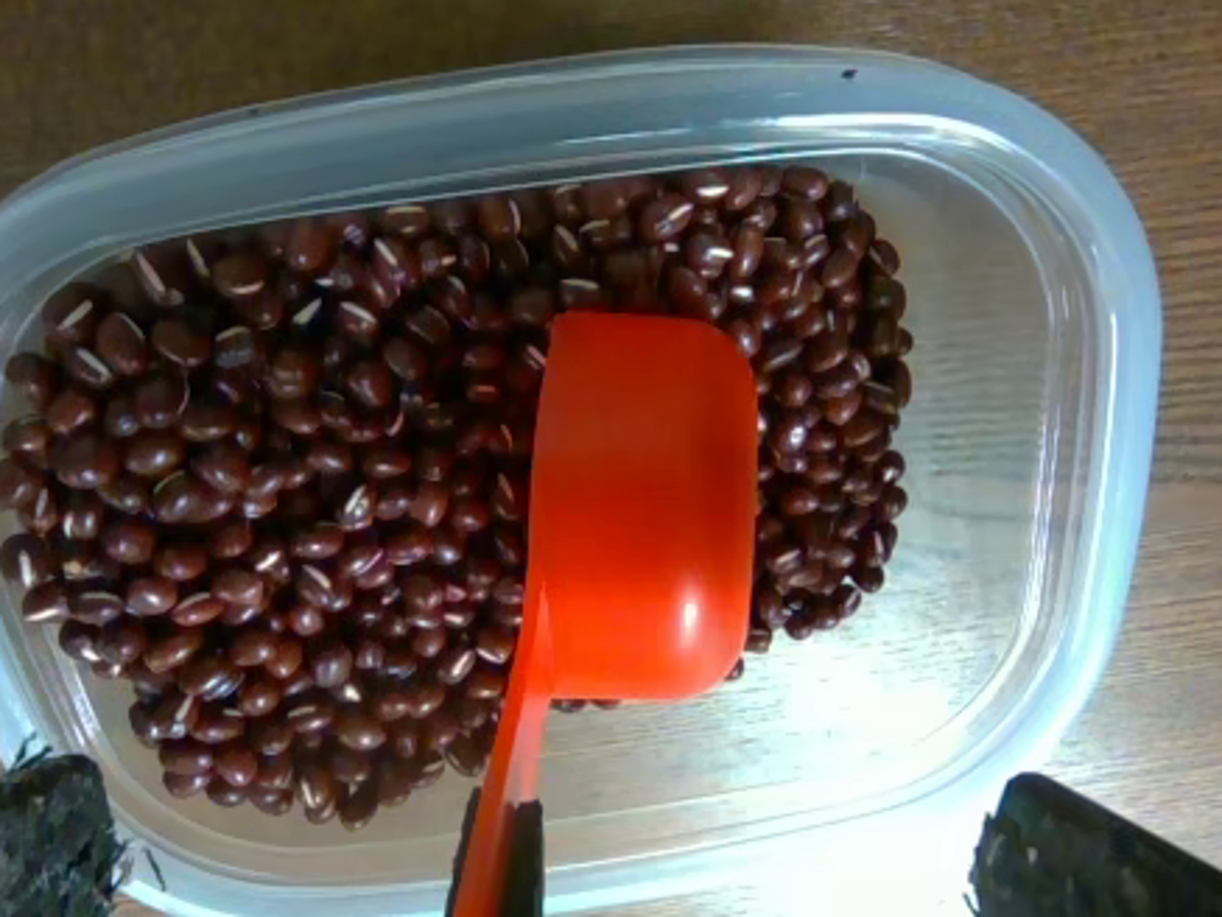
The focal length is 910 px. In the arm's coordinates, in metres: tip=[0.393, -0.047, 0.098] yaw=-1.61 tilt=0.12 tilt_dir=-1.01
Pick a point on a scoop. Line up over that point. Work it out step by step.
Scoop: pixel (638, 577)
Spot straight below the gripper: (537, 652)
Offset right in the picture ≈ 0.014 m
Offset up in the picture ≈ 0.012 m
Picture right, in the arm's axes = (cos(yaw), sin(yaw)) = (cos(-1.61), sin(-1.61)) = (-0.039, -0.999)
Picture up, in the arm's axes = (-sin(yaw), cos(yaw)) = (0.999, -0.039)
Move = offset right × picture right + offset up × picture up = 0.014 × (-0.039, -0.999) + 0.012 × (0.999, -0.039) = (0.011, -0.014) m
Goal = tip + move = (0.393, -0.047) + (0.011, -0.014) = (0.404, -0.061) m
Distance to move = √(0.011² + (-0.014)²) = 0.018 m
Lined up to begin with (within 0.02 m)? 0.018 < 0.02, so yes
